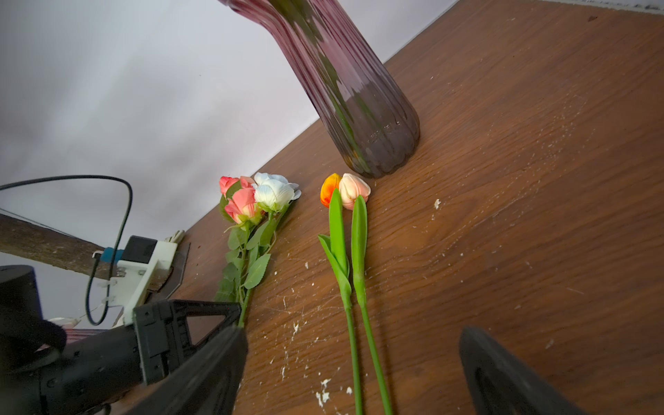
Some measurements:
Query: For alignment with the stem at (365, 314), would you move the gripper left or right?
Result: Right.
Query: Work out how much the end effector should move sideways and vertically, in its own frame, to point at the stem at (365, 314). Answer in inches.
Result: Right 0.6 in / down 2.9 in.
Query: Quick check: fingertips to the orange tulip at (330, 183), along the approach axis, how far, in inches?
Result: 8.9 in.
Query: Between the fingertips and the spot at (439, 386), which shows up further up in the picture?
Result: The fingertips.
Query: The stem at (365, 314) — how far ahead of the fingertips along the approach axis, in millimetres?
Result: 77 mm.
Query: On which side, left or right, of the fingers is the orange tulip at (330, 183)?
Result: Left.
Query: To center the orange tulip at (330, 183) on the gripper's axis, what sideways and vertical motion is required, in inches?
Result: Left 0.8 in / down 0.8 in.
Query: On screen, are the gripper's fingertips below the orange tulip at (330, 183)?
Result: Yes.
